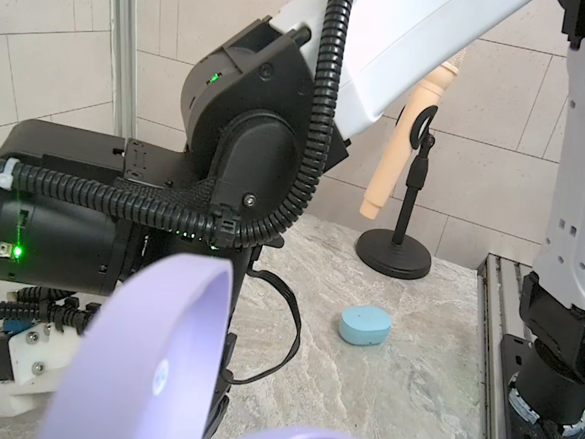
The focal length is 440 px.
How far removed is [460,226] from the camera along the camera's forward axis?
2.412 ft

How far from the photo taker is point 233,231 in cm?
19.4

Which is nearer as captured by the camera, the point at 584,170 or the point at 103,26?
the point at 584,170

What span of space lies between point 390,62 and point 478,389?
388 millimetres

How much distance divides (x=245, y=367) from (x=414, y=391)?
0.175m

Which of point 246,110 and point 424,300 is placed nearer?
point 246,110

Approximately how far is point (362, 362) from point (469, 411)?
0.115m

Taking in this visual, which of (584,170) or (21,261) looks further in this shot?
(584,170)

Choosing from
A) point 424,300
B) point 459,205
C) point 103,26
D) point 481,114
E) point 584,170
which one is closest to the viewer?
point 584,170

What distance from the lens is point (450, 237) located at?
0.748 meters

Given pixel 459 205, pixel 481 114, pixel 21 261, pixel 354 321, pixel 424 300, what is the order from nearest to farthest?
pixel 21 261 → pixel 354 321 → pixel 424 300 → pixel 481 114 → pixel 459 205

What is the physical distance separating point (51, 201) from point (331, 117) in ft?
0.415

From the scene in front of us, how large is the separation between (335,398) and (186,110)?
0.312 metres

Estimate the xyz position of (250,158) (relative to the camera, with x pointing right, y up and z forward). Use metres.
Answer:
(-0.019, 0.024, 0.190)

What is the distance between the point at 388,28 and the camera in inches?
7.62

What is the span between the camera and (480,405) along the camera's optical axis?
0.446 m

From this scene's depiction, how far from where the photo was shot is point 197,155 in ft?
0.679

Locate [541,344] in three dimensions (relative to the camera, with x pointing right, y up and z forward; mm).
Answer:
(242, -114, 418)

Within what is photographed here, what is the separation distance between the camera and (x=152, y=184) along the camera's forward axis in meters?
0.203

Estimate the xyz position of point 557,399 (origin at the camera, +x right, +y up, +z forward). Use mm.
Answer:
(250, -158, 405)

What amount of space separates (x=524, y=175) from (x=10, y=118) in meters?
0.802

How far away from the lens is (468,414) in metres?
0.432

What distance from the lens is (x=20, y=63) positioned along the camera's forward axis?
2.217ft
